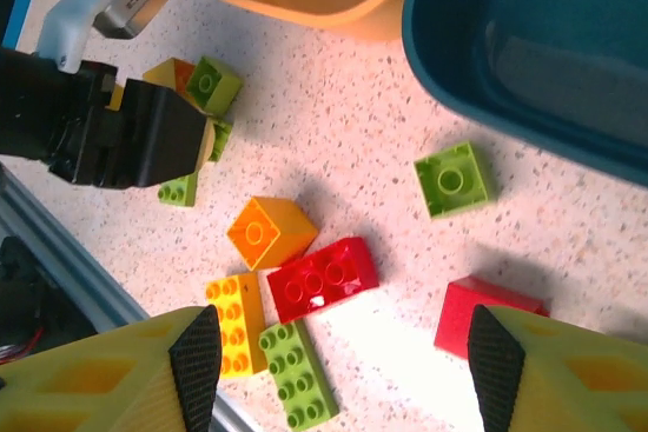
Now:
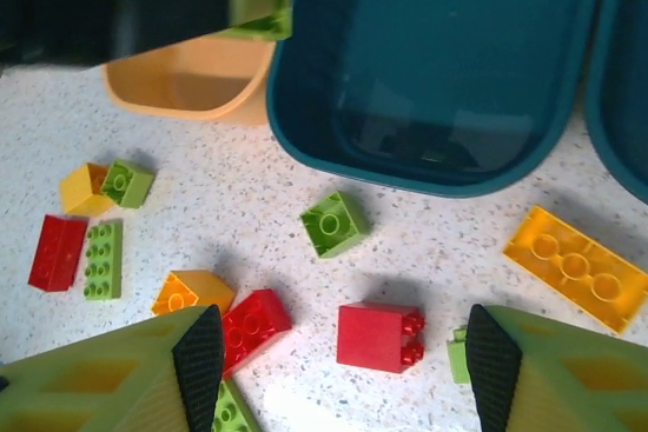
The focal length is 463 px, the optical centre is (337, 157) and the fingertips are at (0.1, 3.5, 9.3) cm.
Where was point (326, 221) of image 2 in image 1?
[446, 176]
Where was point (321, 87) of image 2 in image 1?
[470, 7]
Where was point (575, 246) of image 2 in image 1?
out of view
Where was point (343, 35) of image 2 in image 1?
out of view
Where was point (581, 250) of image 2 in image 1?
out of view
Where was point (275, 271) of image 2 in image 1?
[368, 217]
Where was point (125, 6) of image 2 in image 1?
out of view
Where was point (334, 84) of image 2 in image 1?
[485, 5]
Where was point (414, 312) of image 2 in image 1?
[536, 306]
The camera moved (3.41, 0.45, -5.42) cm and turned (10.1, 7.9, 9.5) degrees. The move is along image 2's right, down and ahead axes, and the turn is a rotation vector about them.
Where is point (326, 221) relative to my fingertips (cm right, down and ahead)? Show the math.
Match in image 1: (446, 176)
Lens distortion: small
Without the rotation = (446, 176) rotated by (-10.1, -7.9, -9.5) degrees = (390, 244)
Disparity in x = 390 - 326 = 64 px
Pixels from centre = 390 - 337 = 53 px
Depth = (focal length * move right - pixels from centre * move ahead) / disparity = (463 * 3.41 - 53 * (-5.42)) / 64 = (1578.83 - (-287.26)) / 64 = 1866.09 / 64 = 29.2 cm
Right of the camera = (x - centre x) * depth / focal length = (326 - 337) * 29.2 / 463 = -0.7 cm
Down from the camera = (y - centre y) * depth / focal length = (221 - 157) * 29.2 / 463 = 4.0 cm
Offset = (right, down, depth) - fingertips = (-0.7, 4.0, 29.2) - (0.1, 3.5, 9.3) = (-0.8, 0.5, 19.9) cm
Would closing now pinch that exact spot? no
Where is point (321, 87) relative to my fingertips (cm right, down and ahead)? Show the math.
Match in image 1: (470, 7)
Lens distortion: small
Without the rotation = (470, 7) rotated by (-10.1, -7.9, -9.5) degrees = (381, 82)
Disparity in x = 381 - 321 = 60 px
Pixels from centre = 381 - 337 = 44 px
Depth = (focal length * move right - pixels from centre * move ahead) / disparity = (463 * 3.41 - 44 * (-5.42)) / 60 = (1578.83 - (-238.48)) / 60 = 1817.31 / 60 = 30.3 cm
Right of the camera = (x - centre x) * depth / focal length = (321 - 337) * 30.3 / 463 = -1.0 cm
Down from the camera = (y - centre y) * depth / focal length = (87 - 157) * 30.3 / 463 = -4.6 cm
Offset = (right, down, depth) - fingertips = (-1.0, -4.6, 30.3) - (0.1, 3.5, 9.3) = (-1.1, -8.1, 21.0) cm
Would closing now pinch that exact spot? no
